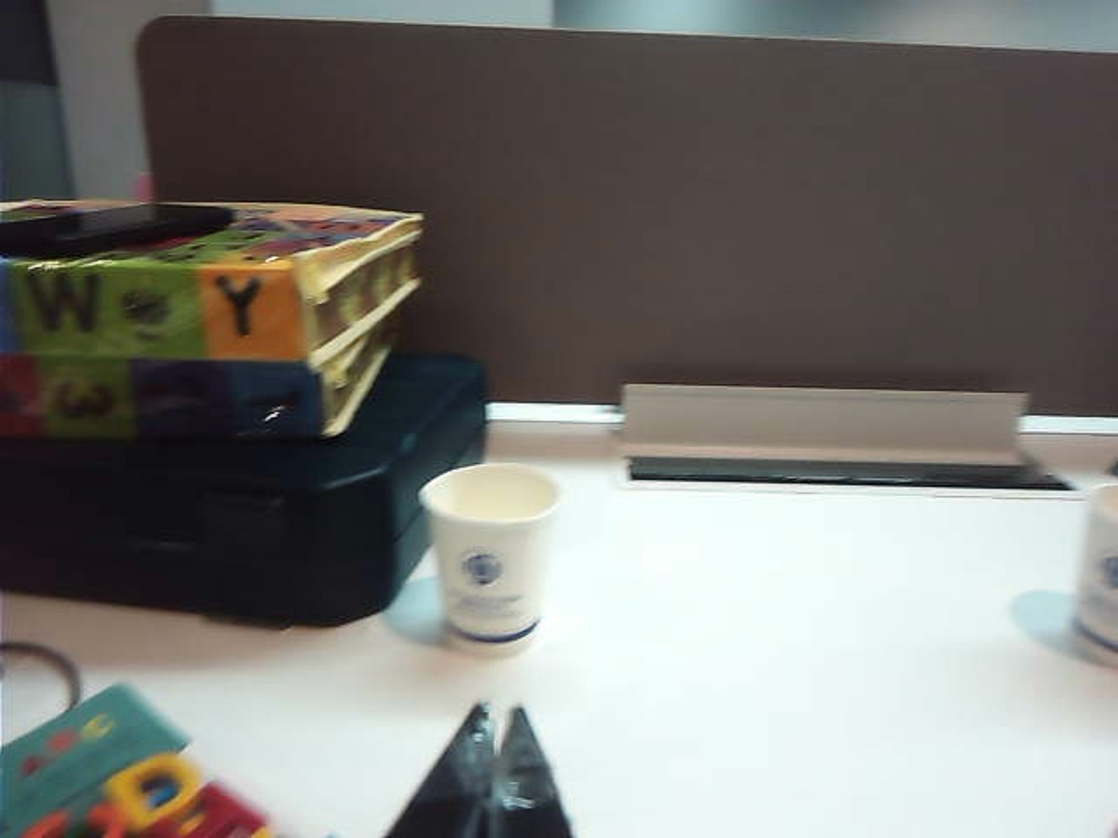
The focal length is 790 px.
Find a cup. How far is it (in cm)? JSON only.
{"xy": [498, 540], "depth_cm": 39.1}
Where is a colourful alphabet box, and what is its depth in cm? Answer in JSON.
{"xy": [285, 287], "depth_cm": 41.7}
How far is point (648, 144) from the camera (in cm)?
67.4
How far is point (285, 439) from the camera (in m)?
0.466
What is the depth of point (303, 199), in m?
0.686
